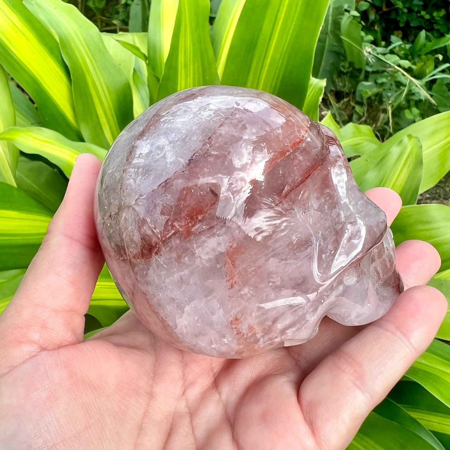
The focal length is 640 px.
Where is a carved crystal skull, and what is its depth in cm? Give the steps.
Location: (239, 225)
Edges: (106, 158), (392, 302)
Size in the image = √((392 - 106)² + (302 - 158)²) = 320 px
Actual size ≈ 9.8 cm
Depth = focal length × actual size / size in the image = 640 × 9.8 / 320 = 19.6 cm
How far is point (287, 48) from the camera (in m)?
0.266
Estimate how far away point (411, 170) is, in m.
0.273
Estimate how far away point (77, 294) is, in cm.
21.1
